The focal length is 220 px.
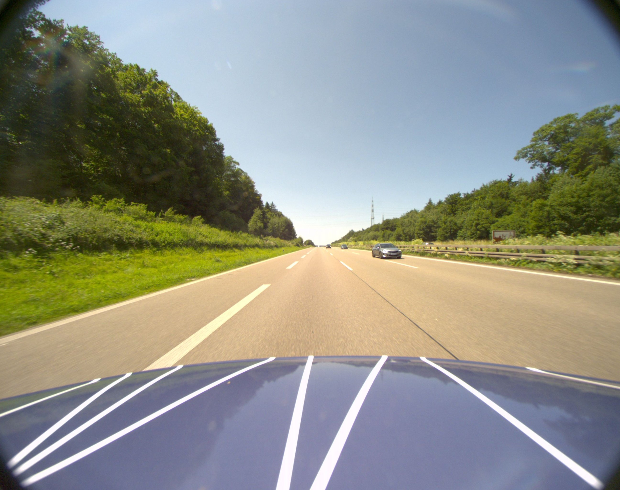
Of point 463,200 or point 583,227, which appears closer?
point 583,227

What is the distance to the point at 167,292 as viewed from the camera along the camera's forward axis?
867 centimetres

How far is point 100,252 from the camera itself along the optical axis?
38.8ft

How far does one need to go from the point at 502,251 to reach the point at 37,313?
20.5 metres

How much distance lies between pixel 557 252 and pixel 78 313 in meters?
17.8

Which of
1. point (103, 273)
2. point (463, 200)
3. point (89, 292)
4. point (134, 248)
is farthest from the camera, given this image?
point (463, 200)

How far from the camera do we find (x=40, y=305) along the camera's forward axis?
5956mm

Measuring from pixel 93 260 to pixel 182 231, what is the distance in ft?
35.9

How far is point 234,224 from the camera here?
48681 mm

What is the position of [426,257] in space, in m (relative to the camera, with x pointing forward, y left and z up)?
(20.16, -10.67, -0.94)

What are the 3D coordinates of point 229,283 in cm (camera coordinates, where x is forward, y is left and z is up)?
(992, 370, -165)

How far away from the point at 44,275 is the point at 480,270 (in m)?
19.3

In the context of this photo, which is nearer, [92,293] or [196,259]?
[92,293]

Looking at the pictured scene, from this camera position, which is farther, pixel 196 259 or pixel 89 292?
pixel 196 259

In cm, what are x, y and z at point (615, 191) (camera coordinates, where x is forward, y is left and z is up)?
(3233, -4518, 828)

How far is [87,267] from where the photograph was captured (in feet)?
32.7

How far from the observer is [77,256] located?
34.2ft

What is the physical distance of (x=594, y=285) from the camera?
7362 mm

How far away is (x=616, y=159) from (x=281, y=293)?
57.2 metres

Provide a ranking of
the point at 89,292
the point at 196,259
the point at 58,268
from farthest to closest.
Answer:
1. the point at 196,259
2. the point at 58,268
3. the point at 89,292

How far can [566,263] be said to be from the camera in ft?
30.0

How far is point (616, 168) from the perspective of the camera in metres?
33.9

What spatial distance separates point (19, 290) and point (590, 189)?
6031cm
